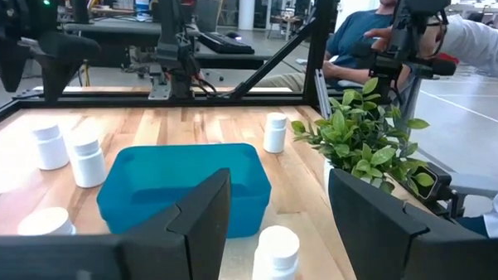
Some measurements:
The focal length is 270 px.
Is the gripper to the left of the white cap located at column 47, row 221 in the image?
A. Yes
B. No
B.
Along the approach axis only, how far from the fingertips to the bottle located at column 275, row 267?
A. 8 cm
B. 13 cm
A.
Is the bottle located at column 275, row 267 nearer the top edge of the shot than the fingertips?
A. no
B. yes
A.
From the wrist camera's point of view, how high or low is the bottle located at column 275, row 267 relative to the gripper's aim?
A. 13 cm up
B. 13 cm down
B.
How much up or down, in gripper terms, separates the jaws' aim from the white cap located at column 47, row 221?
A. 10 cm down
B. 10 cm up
A.
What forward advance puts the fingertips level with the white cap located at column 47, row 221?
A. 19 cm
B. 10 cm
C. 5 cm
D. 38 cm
B.
